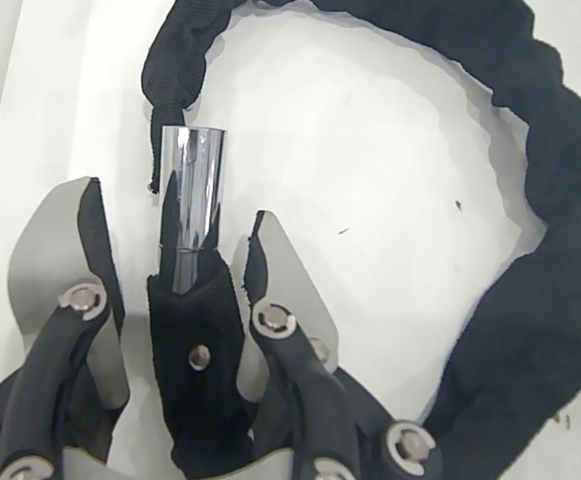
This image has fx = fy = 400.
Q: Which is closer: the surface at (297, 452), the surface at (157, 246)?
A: the surface at (297, 452)
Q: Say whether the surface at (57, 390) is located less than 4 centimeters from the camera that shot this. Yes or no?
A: no
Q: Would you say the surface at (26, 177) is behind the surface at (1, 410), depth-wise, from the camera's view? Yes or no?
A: yes
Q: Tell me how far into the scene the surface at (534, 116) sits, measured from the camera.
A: roughly 16.7 centimeters
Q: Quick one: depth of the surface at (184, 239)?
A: roughly 11.0 centimeters
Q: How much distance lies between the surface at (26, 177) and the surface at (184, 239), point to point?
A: roughly 7.3 centimeters
